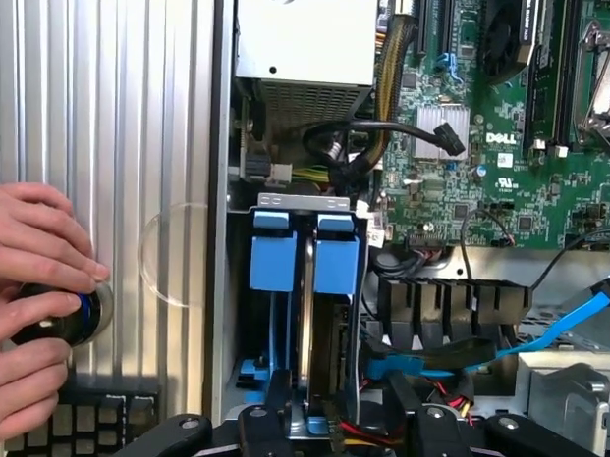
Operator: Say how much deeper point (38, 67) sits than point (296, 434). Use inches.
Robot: 5 inches
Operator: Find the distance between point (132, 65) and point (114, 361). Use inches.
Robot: 10 inches
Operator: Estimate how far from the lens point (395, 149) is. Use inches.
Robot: 13 inches
